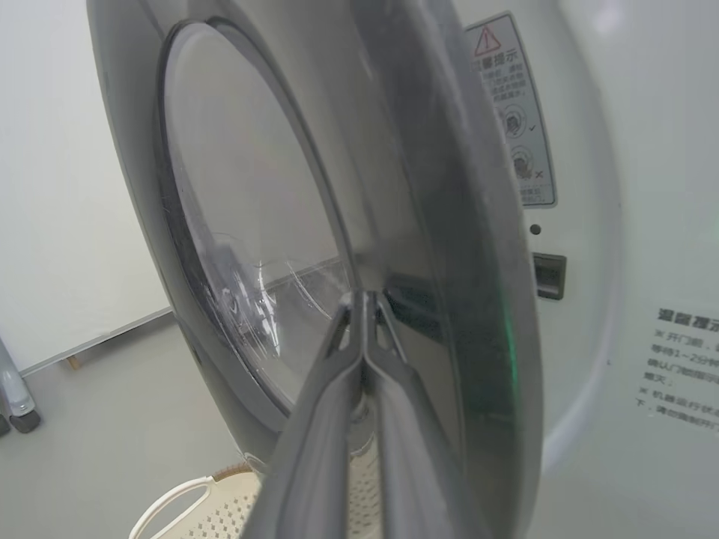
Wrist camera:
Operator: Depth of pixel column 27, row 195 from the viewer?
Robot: 0.870 metres
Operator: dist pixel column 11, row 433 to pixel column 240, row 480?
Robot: 0.795 metres
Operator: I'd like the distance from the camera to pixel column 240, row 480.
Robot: 0.456 metres
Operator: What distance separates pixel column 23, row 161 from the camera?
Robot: 0.853 metres
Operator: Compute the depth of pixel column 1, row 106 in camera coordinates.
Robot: 0.806 metres
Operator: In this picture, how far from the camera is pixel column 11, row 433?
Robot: 0.819 metres
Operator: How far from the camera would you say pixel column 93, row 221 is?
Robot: 0.968 metres
